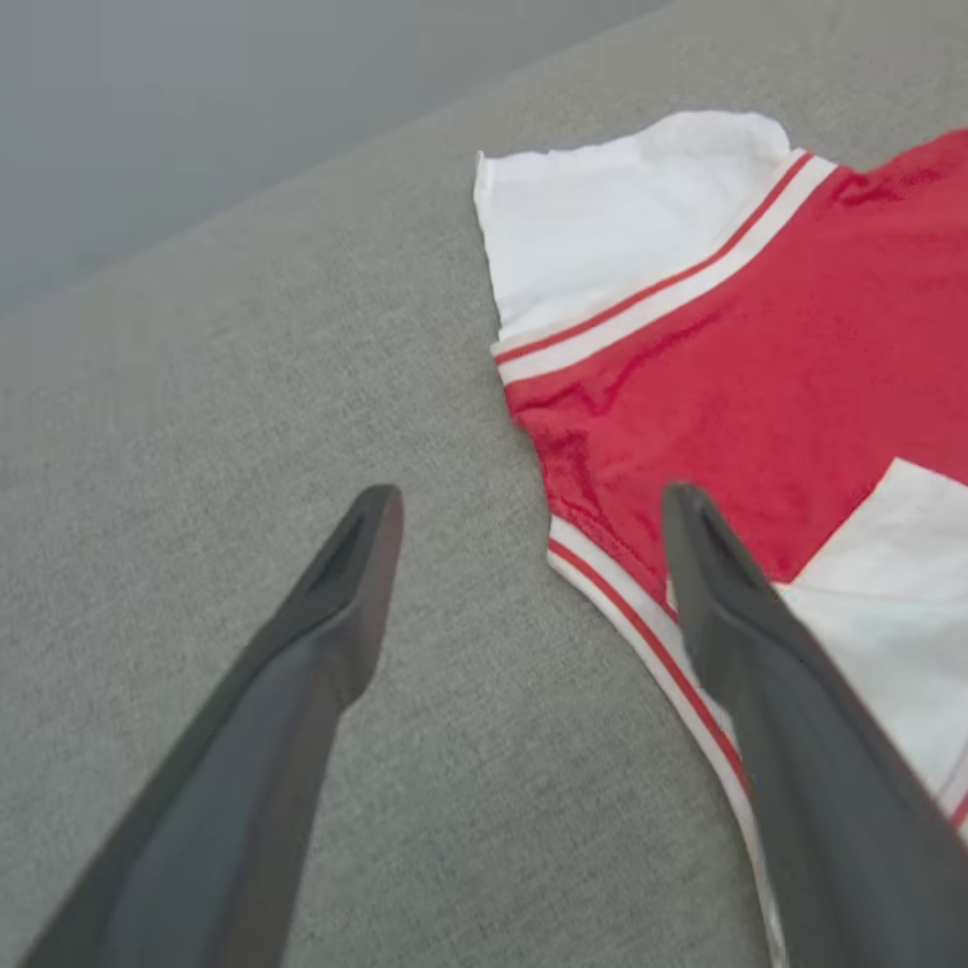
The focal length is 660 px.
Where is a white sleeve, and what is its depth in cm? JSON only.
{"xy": [609, 213], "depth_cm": 27.8}
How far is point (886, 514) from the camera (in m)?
0.201
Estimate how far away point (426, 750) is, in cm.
19.6
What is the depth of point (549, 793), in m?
0.187
